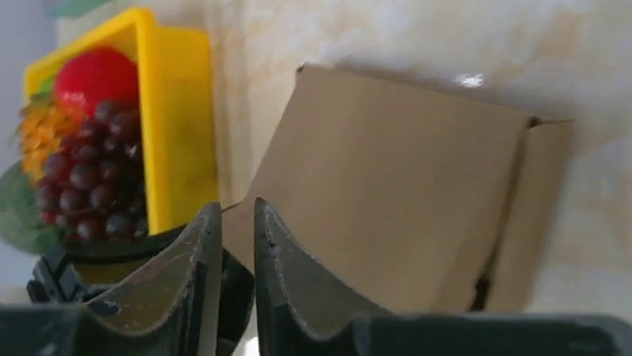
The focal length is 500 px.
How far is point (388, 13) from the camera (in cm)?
25.1
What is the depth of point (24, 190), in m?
0.51
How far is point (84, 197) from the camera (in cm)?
37.4
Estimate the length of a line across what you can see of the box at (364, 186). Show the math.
Physical size ≈ 13.2 cm
Endpoints: (262, 161), (545, 232)
Apparent size = √((545 - 262)² + (232 - 161)²) = 292 px
